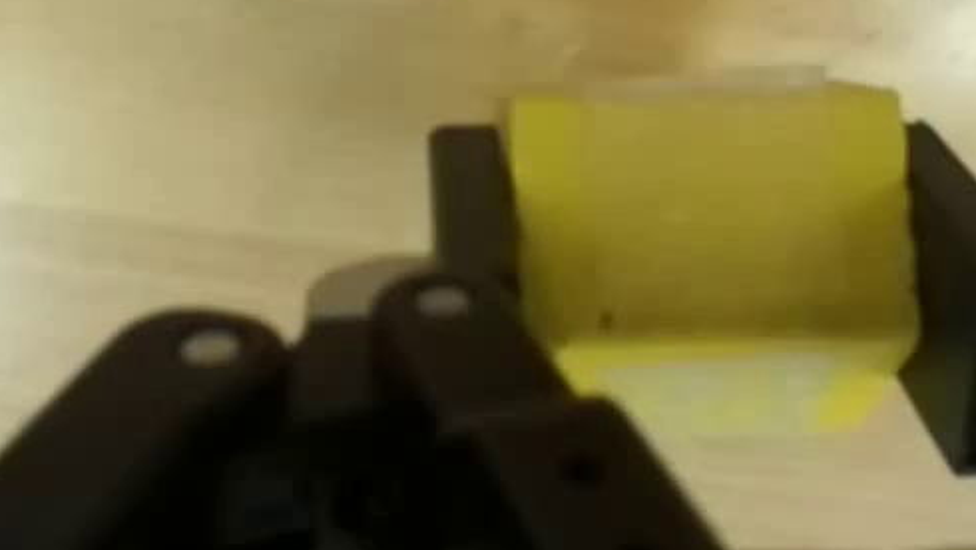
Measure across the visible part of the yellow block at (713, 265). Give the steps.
Actual span ≈ 3.8 cm
Edges: (703, 89), (724, 433)
Apparent span = sqrt((724 - 703)^2 + (433 - 89)^2) = 345 px
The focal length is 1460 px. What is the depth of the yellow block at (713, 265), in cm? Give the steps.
Depth = focal length * actual span / apparent span = 1460 * 3.8 / 345 = 16.1 cm
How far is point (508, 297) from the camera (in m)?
0.13
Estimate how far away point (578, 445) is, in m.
0.10
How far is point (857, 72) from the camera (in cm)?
20.8
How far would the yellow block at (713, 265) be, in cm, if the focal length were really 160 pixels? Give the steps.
Depth = focal length * actual span / apparent span = 160 * 3.8 / 345 = 1.8 cm
